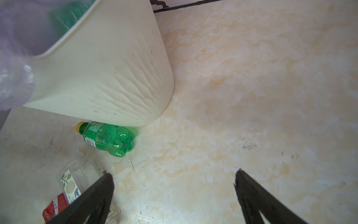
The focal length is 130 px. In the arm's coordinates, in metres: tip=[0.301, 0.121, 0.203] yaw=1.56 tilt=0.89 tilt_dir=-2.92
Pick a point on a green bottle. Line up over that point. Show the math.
Green bottle: pixel (108, 137)
Where the gripper would land: (196, 167)
Offset right in the picture ≈ -0.187 m
Offset up in the picture ≈ 0.057 m
Picture right, in the arm's axes = (cos(yaw), sin(yaw)) = (cos(1.56), sin(1.56)) = (0.011, 1.000)
Picture up, in the arm's axes = (-sin(yaw), cos(yaw)) = (-1.000, 0.011)
Move = offset right × picture right + offset up × picture up = -0.187 × (0.011, 1.000) + 0.057 × (-1.000, 0.011) = (-0.059, -0.186) m
Target = tip + move = (0.301, 0.121) + (-0.059, -0.186) = (0.242, -0.065) m
Length of the move = √((-0.059)² + (-0.186)²) = 0.195 m
Lined up before moving (within 0.02 m)? 0.195 ≥ 0.02, so no
